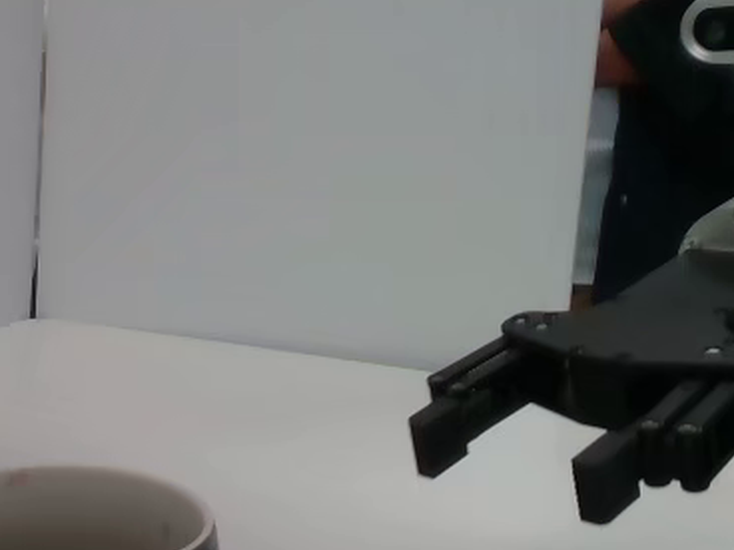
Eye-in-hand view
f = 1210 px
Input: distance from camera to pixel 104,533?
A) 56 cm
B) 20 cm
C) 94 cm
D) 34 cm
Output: D) 34 cm
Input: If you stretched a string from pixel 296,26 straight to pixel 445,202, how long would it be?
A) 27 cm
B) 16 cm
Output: B) 16 cm
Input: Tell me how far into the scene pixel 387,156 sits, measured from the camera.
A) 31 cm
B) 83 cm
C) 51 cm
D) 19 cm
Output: B) 83 cm
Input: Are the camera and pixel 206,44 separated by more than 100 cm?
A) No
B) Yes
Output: A) No
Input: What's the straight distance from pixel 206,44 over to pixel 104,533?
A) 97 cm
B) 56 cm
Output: B) 56 cm
